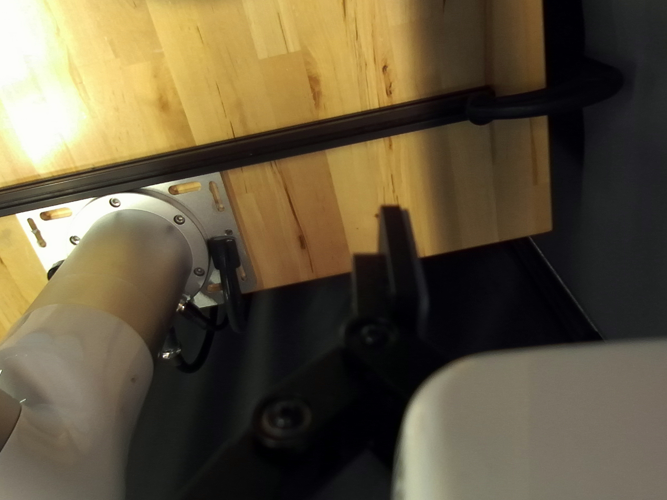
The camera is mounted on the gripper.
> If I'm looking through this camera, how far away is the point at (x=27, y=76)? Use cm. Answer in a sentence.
The distance between the lens and the point at (x=27, y=76) is 44.0 cm.
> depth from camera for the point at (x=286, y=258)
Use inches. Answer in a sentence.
The distance between the lens and the point at (x=286, y=258) is 20.9 in.
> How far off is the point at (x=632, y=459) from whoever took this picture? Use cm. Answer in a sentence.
The camera is separated from the point at (x=632, y=459) by 6.4 cm.
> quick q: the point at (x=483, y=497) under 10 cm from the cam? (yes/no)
Yes
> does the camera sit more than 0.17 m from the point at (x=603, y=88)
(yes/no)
Yes
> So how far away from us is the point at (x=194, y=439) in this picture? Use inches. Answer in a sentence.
The point at (x=194, y=439) is at a depth of 26.0 in.
